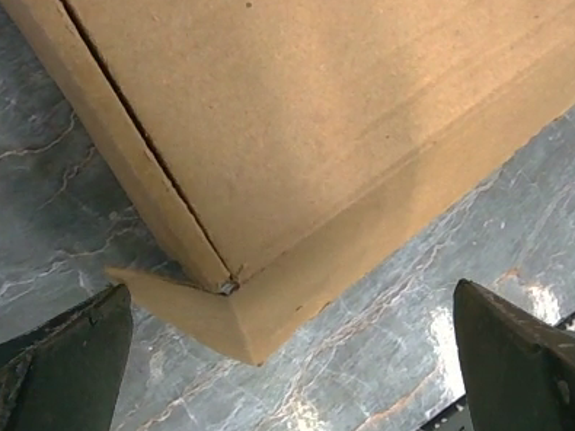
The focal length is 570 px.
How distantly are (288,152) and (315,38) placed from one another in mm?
26

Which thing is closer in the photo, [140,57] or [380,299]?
[140,57]

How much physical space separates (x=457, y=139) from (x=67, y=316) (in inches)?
4.27

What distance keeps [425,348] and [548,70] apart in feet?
0.38

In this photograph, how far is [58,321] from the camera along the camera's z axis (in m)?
0.12

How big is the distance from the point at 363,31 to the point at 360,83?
0.01m

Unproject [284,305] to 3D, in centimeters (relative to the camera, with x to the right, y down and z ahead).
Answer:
(-0.1, 2.4, 15.1)

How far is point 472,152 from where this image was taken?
171 mm

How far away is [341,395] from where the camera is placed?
21.2cm

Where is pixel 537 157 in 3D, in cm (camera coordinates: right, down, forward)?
(10.6, -2.4, 24.0)

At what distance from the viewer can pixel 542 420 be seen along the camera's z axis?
0.310 ft

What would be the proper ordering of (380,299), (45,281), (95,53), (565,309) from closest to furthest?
1. (95,53)
2. (45,281)
3. (380,299)
4. (565,309)

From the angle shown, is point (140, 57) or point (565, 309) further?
point (565, 309)

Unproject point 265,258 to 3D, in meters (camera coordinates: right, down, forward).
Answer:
(-0.005, 0.010, 0.131)

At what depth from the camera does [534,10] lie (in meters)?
0.16

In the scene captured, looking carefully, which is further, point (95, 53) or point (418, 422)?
point (418, 422)

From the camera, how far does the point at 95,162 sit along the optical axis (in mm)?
160

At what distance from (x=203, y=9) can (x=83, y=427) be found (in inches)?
3.47

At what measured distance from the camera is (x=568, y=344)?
102 mm

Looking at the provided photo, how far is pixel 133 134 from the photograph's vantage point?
0.11 metres

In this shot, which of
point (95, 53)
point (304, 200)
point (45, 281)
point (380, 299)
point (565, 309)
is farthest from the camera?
point (565, 309)

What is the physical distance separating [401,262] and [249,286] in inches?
3.83

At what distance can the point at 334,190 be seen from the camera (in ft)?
0.45
